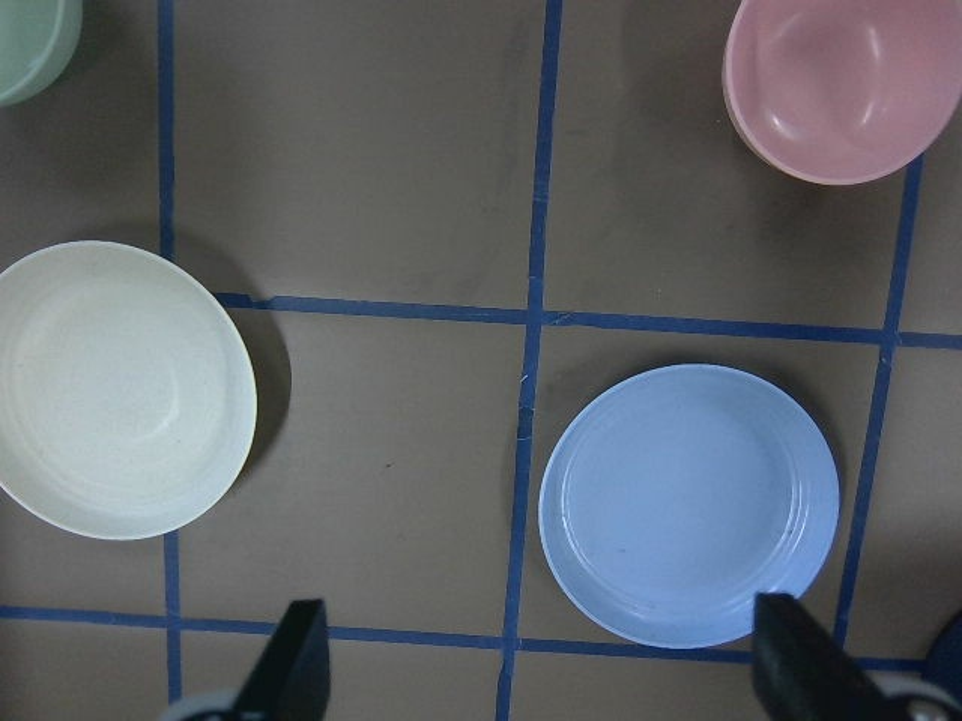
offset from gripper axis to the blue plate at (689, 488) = 13.0 cm to the right, 6.8 cm down.
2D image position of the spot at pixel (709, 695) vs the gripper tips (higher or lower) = Lower.
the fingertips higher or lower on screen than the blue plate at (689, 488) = Lower.
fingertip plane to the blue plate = 32.2 cm.
